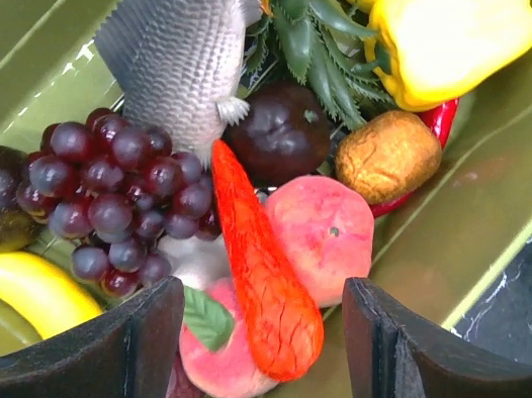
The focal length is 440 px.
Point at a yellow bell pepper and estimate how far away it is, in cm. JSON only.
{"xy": [456, 31], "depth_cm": 23.8}
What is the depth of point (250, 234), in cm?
23.2
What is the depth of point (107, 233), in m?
0.23
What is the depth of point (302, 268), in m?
0.25
